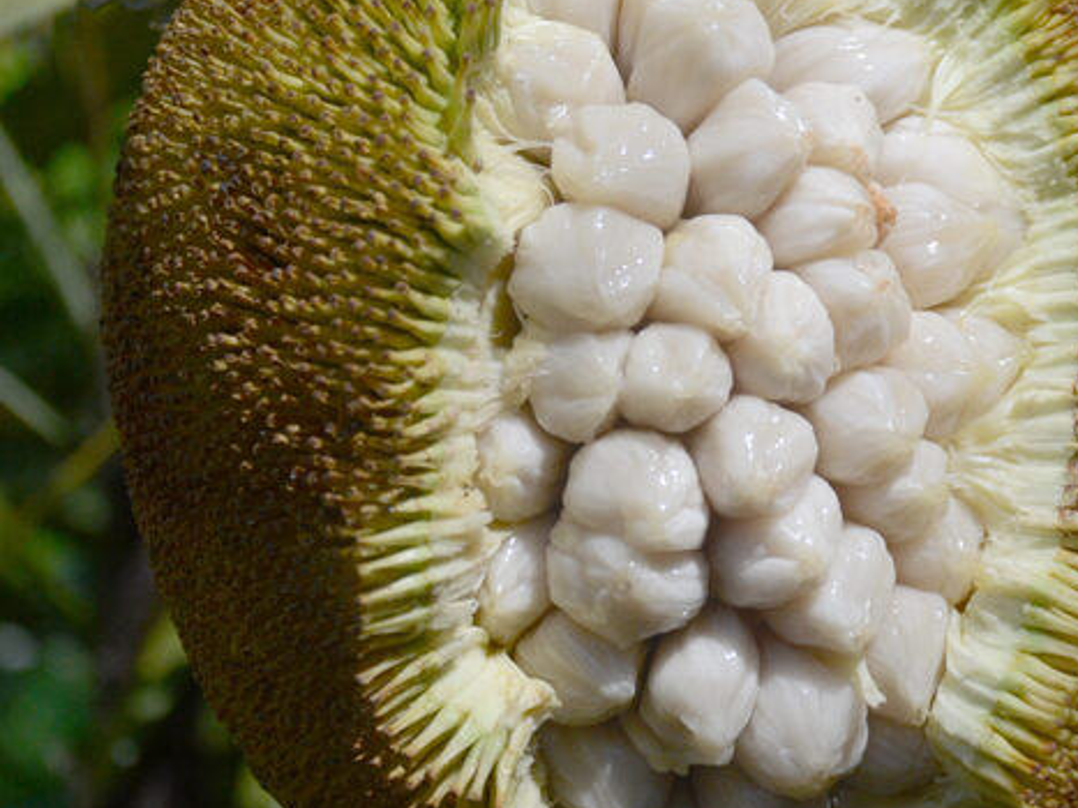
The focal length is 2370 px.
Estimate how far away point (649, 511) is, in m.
0.338
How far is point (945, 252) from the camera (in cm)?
36.1
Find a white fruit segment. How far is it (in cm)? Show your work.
Location: (698, 691)
Endpoints: (665, 769), (732, 612)
Apparent size = sqrt((732 - 665)^2 + (769 - 612)^2) = 171 px
Actual size ≈ 2.5 cm
Distance from the camera = focal length * actual size / apparent size = 2370 * 2.5 / 171 = 34.6 cm
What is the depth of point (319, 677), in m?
0.334
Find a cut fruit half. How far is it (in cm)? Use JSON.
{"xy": [649, 407], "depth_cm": 34.0}
